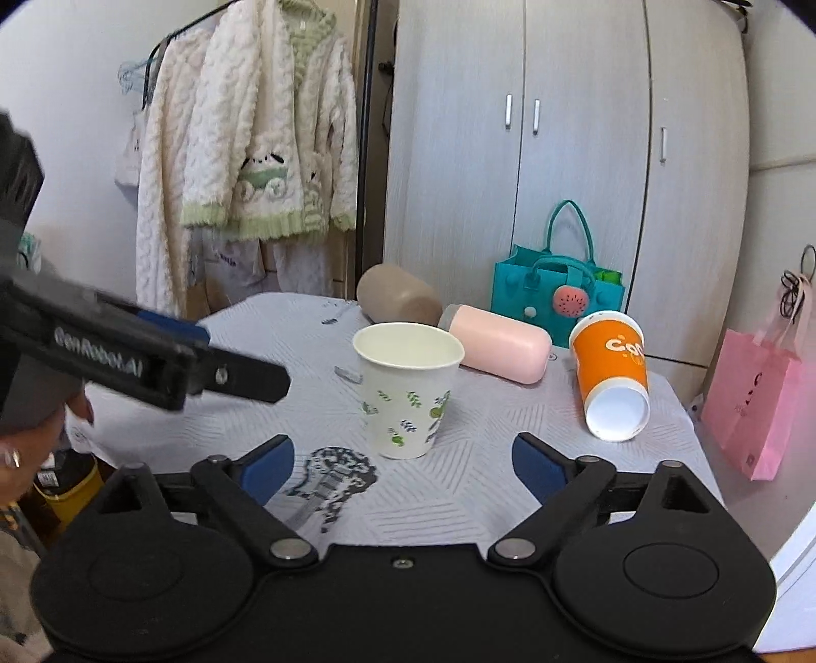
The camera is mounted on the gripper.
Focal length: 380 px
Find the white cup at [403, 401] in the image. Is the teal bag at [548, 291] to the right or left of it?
right
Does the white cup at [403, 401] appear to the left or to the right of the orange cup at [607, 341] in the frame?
left
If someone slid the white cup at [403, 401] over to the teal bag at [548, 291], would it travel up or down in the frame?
up
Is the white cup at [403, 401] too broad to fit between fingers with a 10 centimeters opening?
No
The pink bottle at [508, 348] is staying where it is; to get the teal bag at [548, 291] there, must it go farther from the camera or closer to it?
closer
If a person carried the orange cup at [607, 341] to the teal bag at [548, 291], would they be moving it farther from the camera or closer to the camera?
farther
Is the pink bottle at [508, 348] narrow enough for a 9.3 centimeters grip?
Yes
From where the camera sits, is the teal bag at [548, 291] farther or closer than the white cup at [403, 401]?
farther
